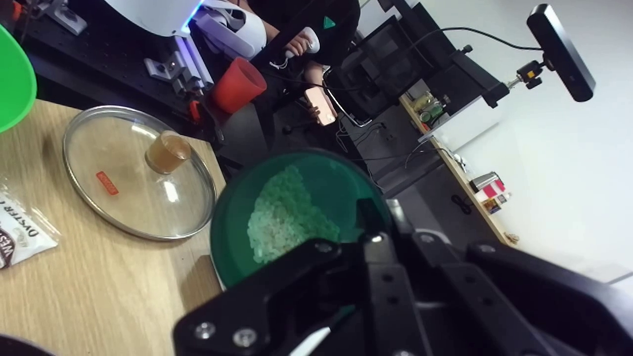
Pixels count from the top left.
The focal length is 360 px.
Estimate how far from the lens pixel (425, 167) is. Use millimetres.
Roughly 3424 millimetres.
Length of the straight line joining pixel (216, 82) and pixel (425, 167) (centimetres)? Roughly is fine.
Straight line: 300 centimetres.
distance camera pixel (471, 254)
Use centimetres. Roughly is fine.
Approximately 12 centimetres.
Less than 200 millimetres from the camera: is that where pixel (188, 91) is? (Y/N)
N
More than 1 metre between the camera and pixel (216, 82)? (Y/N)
N
